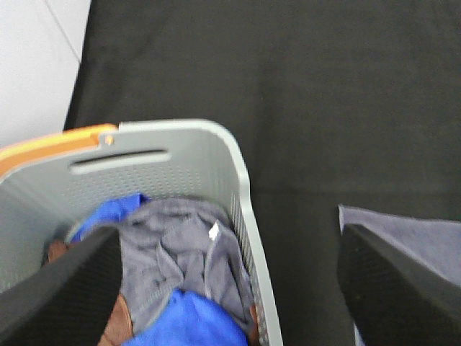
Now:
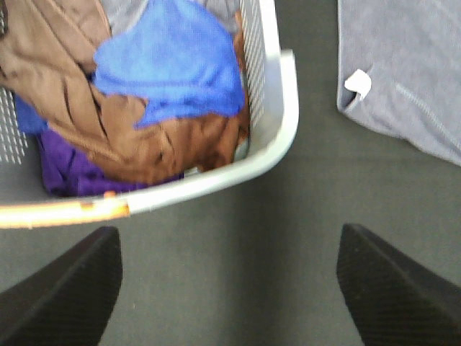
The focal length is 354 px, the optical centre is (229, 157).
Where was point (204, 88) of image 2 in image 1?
out of view
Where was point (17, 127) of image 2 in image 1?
out of view
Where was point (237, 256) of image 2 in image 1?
out of view
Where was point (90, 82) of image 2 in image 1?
out of view
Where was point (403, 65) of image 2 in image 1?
out of view
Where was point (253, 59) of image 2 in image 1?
out of view
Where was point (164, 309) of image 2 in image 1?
out of view
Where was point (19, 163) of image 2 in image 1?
out of view
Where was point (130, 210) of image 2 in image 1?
out of view
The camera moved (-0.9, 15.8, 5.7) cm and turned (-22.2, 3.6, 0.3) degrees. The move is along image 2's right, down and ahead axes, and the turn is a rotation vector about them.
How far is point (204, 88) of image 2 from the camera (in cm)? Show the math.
In image 1: out of view, so can't triangulate
Estimated depth: about 35.7 cm
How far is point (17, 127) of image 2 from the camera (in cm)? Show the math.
In image 1: out of view, so can't triangulate
Estimated depth: about 37.7 cm
